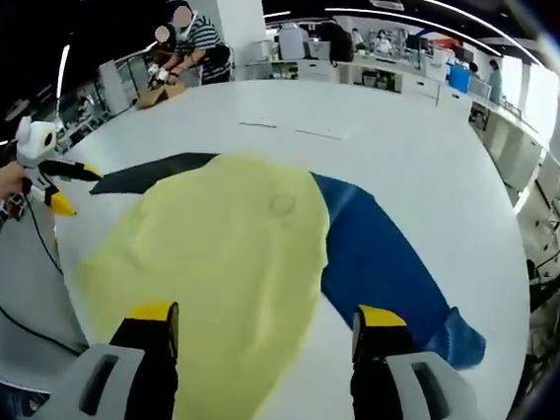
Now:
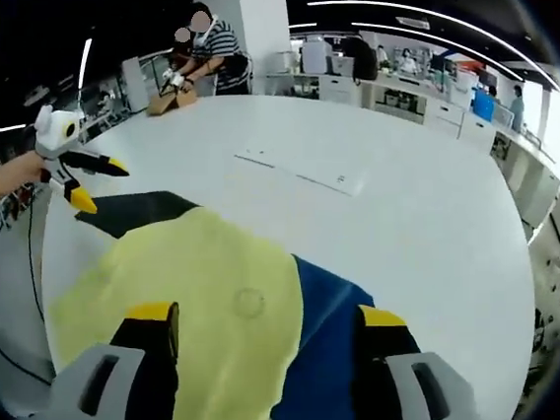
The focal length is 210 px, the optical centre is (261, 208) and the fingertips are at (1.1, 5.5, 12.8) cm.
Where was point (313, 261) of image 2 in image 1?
[324, 175]
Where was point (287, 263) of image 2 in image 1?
[304, 175]
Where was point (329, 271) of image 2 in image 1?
[336, 179]
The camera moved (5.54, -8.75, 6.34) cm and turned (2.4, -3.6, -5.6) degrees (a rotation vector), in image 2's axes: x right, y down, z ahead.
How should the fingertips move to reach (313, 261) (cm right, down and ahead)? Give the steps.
In image 1: (324, 175)
Lens distortion: small
Corrected for the turn = (324, 175) rotated by (-2.4, 3.6, 5.6) degrees = (341, 190)
Shift in y = 190 − 261 = -71 px
Pixels from centre = 190 − 208 = -18 px
Depth = (focal length × move down − pixels from centre × move ahead) ÷ shift = (210 × (-8.75) − (-18) × 6.34) ÷ (-71) = (-1837.5 − (-114.12)) ÷ (-71) = -1723.38 ÷ (-71) = 24.3 cm
Right of the camera ≈ 6.2 cm
Down from the camera ≈ 6.4 cm
From the fingertips = (right, down, depth) − fingertips = (6.2, 6.4, 24.3) − (1.1, 5.5, 12.8) = (5.1, 0.9, 11.5) cm
Between the fingers? no
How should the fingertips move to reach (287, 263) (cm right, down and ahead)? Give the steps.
In image 1: (304, 175)
Lens distortion: small
Corrected for the turn = (304, 175) rotated by (-2.4, 3.6, 5.6) degrees = (320, 189)
Shift in y = 189 − 263 = -74 px
Pixels from centre = 189 − 208 = -19 px
Depth = (focal length × move down − pixels from centre × move ahead) ÷ shift = (210 × (-8.75) − (-19) × 6.34) ÷ (-74) = (-1837.5 − (-120.46)) ÷ (-74) = -1717.04 ÷ (-74) = 23.2 cm
Right of the camera ≈ 2.9 cm
Down from the camera ≈ 6.3 cm
From the fingertips = (right, down, depth) − fingertips = (2.9, 6.3, 23.2) − (1.1, 5.5, 12.8) = (1.8, 0.8, 10.4) cm
Between the fingers? no
